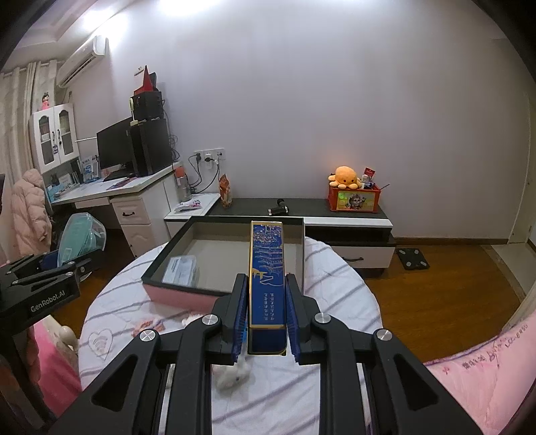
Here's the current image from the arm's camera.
**How wide is the blue box, for grasping purposes? A rough figure will do.**
2 centimetres or so.

**Say the depth of the blue box. A rough figure will do.**
It's roughly 9 centimetres from the lens.

